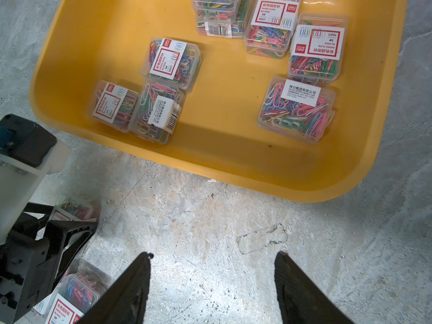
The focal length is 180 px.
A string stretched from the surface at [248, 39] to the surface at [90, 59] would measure 23 cm.
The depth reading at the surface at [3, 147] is 14 cm.
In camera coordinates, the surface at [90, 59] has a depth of 26 cm.
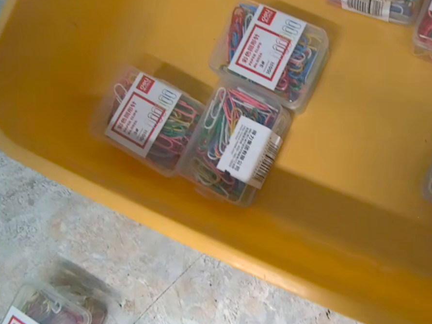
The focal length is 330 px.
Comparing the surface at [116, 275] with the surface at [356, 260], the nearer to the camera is the surface at [356, 260].
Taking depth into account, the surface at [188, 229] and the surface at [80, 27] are 18 cm apart.
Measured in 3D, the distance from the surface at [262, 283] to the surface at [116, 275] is 11 cm.
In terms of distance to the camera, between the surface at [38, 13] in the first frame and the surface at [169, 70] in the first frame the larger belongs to the surface at [38, 13] in the first frame.
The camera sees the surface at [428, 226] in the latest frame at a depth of 18 cm.
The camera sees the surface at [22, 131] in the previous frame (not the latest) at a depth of 14 cm.
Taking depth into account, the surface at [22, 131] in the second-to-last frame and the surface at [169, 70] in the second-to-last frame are 15 cm apart.
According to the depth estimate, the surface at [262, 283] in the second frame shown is 22 cm from the camera.
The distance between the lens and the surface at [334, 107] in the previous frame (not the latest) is 21 cm.
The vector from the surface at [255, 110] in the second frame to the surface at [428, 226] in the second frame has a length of 13 cm.
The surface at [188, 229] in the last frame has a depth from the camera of 17 cm.
